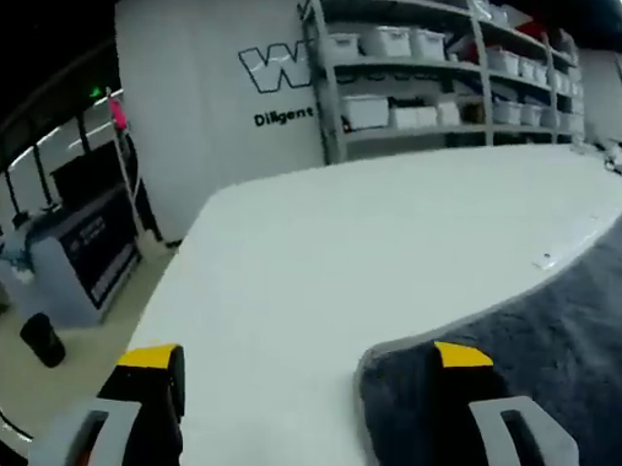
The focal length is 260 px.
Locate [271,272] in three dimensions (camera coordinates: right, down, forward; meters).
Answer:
(-0.045, 0.045, 0.293)

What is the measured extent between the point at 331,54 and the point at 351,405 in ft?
6.824

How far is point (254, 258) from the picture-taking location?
0.328m

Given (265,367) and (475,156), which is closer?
(265,367)

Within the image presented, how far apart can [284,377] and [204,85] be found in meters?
2.347

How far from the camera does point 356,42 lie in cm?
159.7

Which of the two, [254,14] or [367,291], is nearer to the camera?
[367,291]

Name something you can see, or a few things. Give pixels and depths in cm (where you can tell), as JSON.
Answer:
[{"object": "dark grey towel", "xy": [542, 358]}, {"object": "small white card", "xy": [550, 260]}, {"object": "white table", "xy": [371, 234], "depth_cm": 34.0}]

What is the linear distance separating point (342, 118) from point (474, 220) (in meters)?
1.885

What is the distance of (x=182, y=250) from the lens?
0.382 metres

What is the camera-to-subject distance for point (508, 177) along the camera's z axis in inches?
18.73

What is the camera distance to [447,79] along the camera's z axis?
86.82 inches

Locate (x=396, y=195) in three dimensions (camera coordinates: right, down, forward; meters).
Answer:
(0.156, -0.068, 0.453)

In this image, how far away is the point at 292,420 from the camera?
0.442ft

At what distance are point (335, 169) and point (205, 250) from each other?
0.436m

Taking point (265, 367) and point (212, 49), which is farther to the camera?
point (212, 49)

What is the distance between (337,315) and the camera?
219 mm

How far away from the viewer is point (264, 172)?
237.1cm
